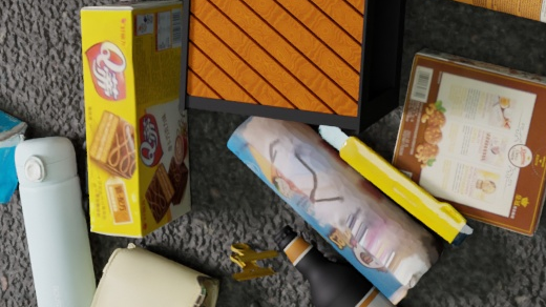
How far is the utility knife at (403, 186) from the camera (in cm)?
91.3
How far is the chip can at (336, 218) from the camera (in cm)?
94.7
